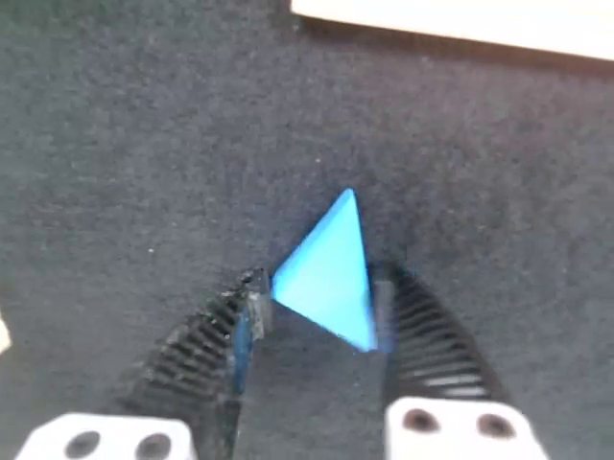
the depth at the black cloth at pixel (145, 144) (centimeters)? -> About 10.4 cm
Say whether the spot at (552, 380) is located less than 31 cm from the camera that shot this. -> Yes
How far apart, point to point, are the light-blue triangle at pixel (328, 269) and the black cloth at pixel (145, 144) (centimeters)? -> About 5.4 cm
